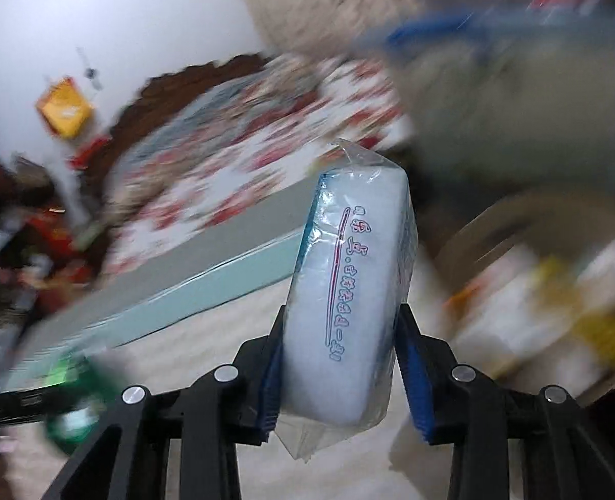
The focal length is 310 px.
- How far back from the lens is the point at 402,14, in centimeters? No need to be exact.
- 98 centimeters.
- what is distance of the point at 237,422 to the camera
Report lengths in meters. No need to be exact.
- 0.07 meters.
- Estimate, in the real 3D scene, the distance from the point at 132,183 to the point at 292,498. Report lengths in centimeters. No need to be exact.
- 157 centimeters.
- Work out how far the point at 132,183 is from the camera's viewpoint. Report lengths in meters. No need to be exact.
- 1.37 meters.
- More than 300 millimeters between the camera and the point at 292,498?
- No.
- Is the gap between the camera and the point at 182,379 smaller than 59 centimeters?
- Yes.
